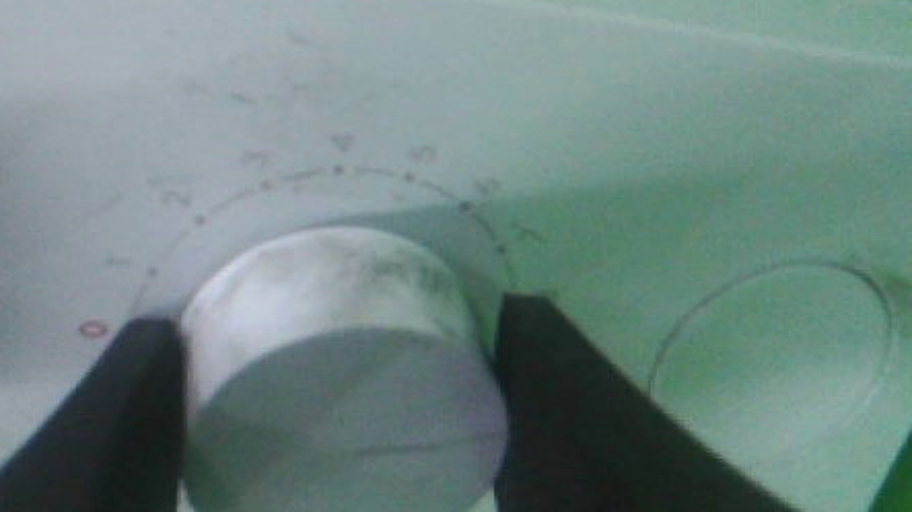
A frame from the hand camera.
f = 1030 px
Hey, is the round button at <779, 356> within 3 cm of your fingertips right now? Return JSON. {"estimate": false}
